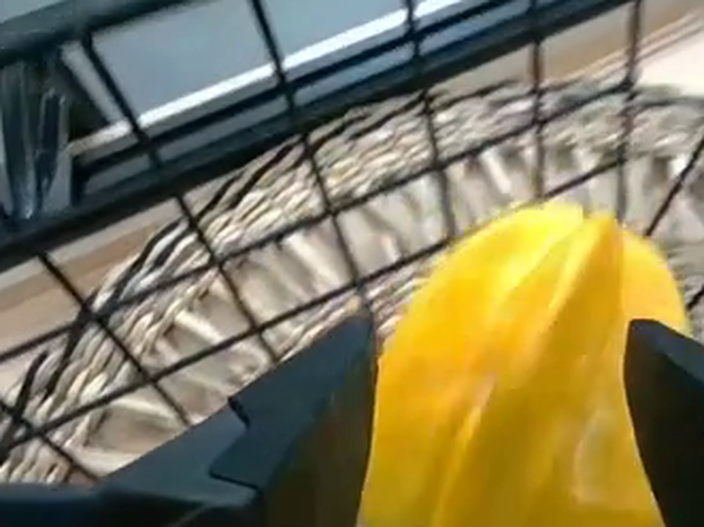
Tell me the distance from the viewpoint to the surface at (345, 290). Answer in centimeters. It's roughly 23 centimeters from the lens.
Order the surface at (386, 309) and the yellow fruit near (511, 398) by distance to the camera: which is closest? Going with the yellow fruit near (511, 398).
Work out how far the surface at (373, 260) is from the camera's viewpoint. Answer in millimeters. About 239 millimeters.
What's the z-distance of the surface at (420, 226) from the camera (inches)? Depth: 10 inches.
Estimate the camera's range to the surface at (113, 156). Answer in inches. Depth: 10 inches.
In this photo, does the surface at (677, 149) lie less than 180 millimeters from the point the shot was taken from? Nope
